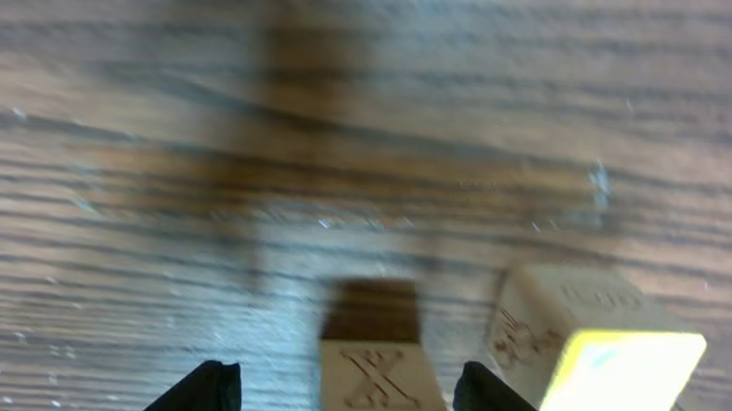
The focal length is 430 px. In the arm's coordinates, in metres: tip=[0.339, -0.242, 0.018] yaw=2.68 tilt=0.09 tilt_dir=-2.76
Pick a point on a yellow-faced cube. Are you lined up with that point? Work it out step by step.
Yellow-faced cube: pixel (620, 372)
Where the gripper would land: (324, 321)
Error right in the picture ≈ 0.064 m
Error up in the picture ≈ 0.005 m (as if seen from straight overhead; perspective puts the point's pixel below the landing spot)
Picture right, in the arm's axes = (cos(yaw), sin(yaw)) = (cos(2.68), sin(2.68)) = (-0.895, 0.445)
Picture up, in the arm's axes = (-sin(yaw), cos(yaw)) = (-0.445, -0.895)
Move = error right × picture right + error up × picture up = 0.064 × (-0.895, 0.445) + 0.005 × (-0.445, -0.895) = (-0.060, 0.024) m
Goal = tip + move = (0.339, -0.242) + (-0.060, 0.024) = (0.279, -0.218) m
Length of the move = √((-0.060)² + 0.024²) = 0.065 m
Lined up (within 0.02 m)? 0.065 ≥ 0.02, so no
